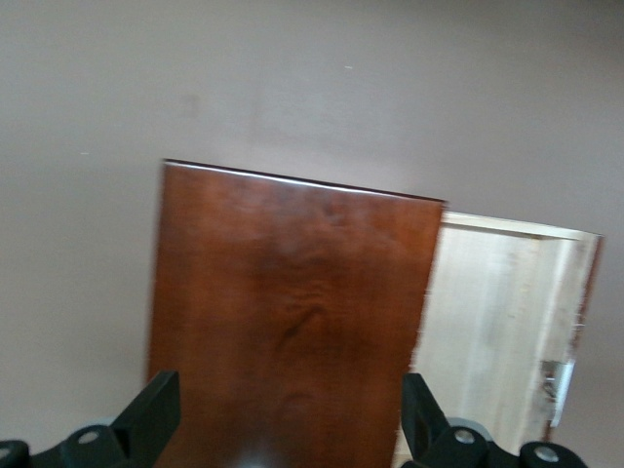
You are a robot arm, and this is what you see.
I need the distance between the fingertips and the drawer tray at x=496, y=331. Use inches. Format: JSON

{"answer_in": 14.8}

